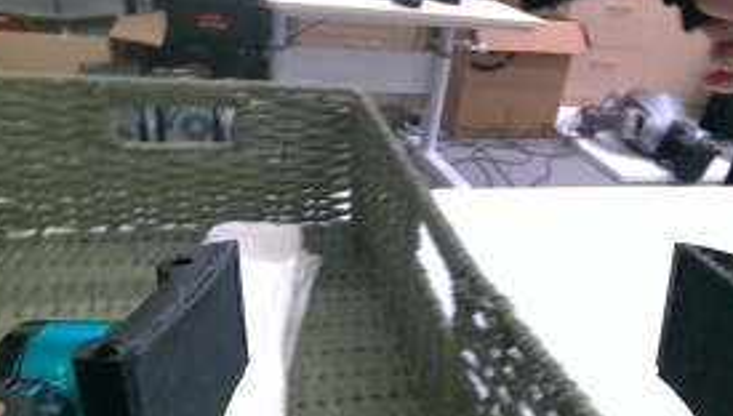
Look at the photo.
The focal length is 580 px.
Operator: Looking at this photo, what's the depth of point (265, 20) (feet)?
Robot: 9 feet.
Operator: Estimate the distance between the camera and point (611, 105). Report lengths in feet.
Robot: 9 feet.
Operator: What's the range from the camera to point (497, 182) (feet)?
Robot: 7 feet.
Operator: Can you estimate how far point (265, 20) is from point (497, 182) (feet)?
Robot: 4 feet.
